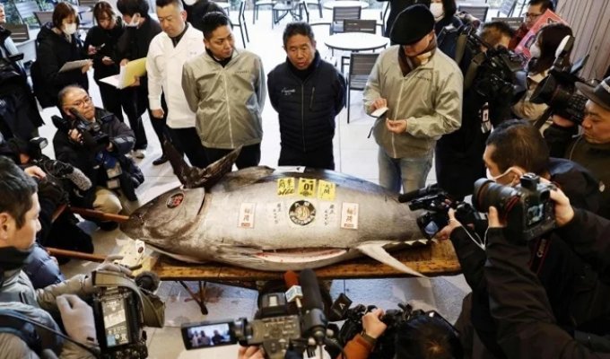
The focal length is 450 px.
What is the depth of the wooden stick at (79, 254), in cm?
263.9
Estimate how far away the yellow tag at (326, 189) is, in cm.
239.5
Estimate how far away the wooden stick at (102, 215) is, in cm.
300.2
